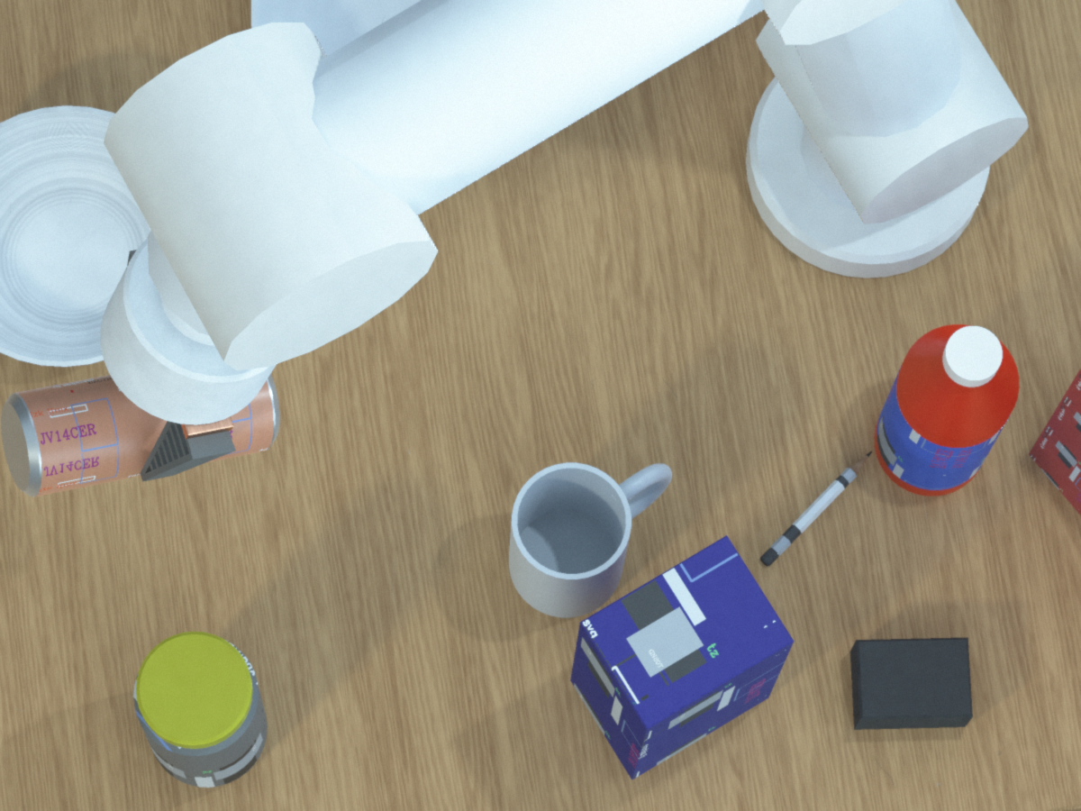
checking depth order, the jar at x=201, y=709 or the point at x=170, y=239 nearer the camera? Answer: The point at x=170, y=239.
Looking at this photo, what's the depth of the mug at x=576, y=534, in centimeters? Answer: Around 213 centimetres.
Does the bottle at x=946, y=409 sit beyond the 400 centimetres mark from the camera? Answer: No.
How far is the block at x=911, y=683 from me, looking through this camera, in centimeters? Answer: Around 208 centimetres.
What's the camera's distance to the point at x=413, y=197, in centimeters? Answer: Around 164 centimetres.
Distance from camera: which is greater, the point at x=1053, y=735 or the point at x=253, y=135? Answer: The point at x=1053, y=735.
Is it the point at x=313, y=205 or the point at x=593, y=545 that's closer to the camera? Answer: The point at x=313, y=205.
